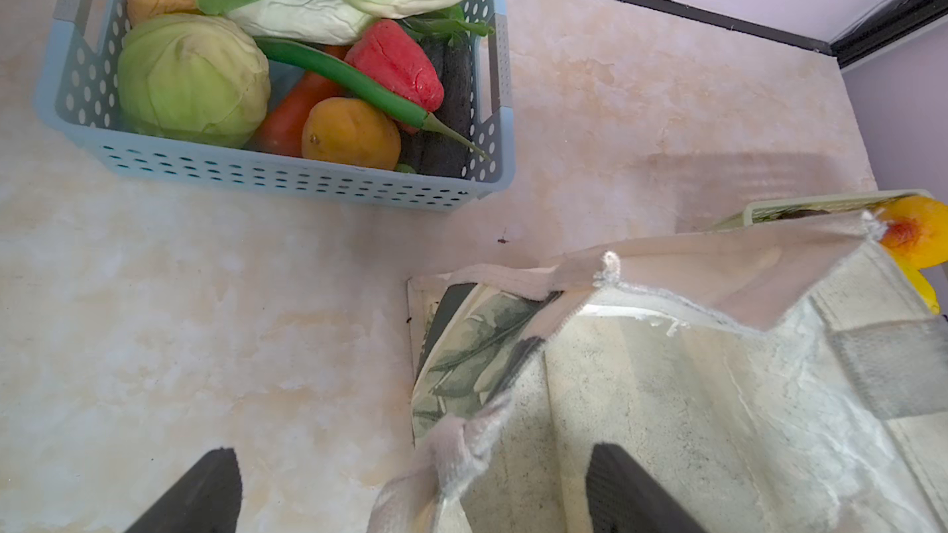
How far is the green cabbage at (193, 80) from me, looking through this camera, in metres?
0.269 metres.
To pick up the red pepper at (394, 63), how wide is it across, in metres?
0.038 metres.
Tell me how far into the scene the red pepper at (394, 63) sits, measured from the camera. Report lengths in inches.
12.9 inches.
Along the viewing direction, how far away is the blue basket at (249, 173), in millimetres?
305 millimetres.
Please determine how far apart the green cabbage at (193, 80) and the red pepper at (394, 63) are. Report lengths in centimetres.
13.6 centimetres.
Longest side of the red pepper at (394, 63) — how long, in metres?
0.073 metres.
